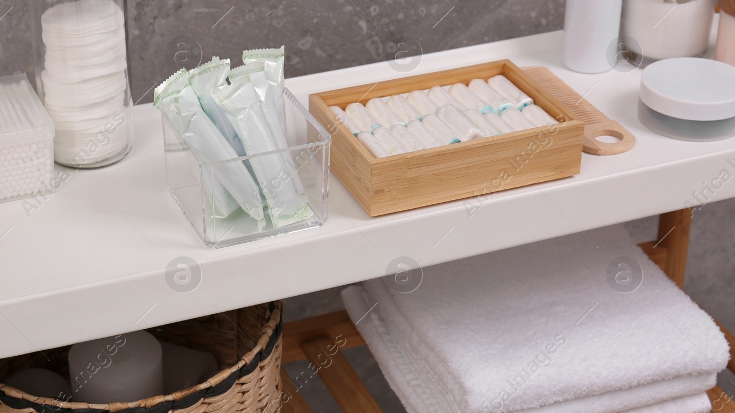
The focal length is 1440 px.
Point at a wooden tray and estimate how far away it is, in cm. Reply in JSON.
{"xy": [457, 157], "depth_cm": 97.1}
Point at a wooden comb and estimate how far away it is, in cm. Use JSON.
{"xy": [585, 115], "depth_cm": 107.1}
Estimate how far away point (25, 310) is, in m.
0.908
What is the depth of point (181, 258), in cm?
94.3
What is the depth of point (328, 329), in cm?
123.2
